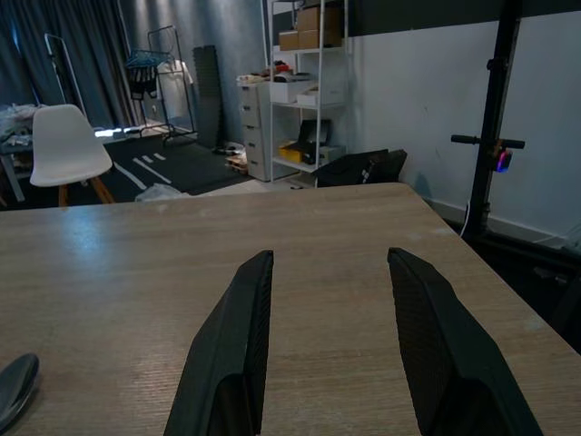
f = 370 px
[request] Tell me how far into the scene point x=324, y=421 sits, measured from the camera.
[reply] Its depth is about 10.0 inches.
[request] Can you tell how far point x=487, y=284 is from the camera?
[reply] It's 15.0 inches away.
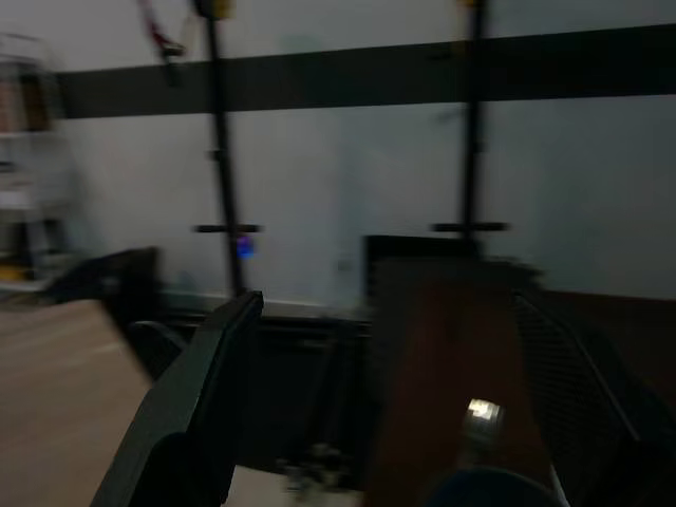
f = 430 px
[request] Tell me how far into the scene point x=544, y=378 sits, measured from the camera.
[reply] Its depth is about 3.5 inches.
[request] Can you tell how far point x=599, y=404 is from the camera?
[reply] It's 2.8 inches away.
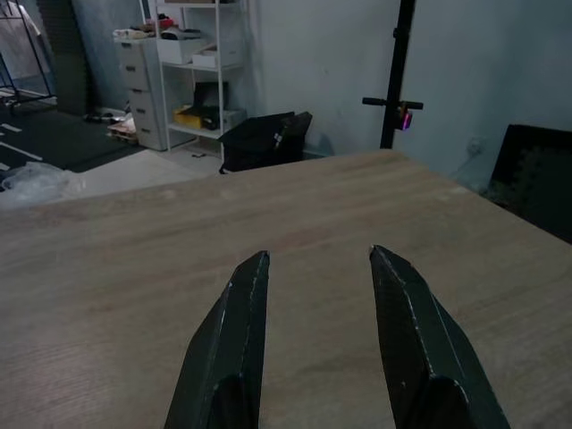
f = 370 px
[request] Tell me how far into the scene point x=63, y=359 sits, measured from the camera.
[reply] Its depth is about 11.4 inches.
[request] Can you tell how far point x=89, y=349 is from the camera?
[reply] It's 11.8 inches away.
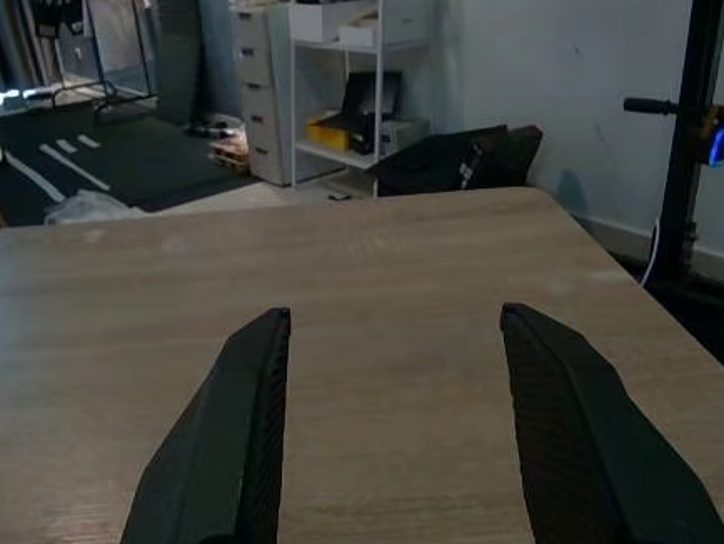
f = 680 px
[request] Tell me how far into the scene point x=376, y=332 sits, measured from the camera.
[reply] Its depth is about 17.5 inches.
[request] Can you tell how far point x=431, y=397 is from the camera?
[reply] It's 15.1 inches away.
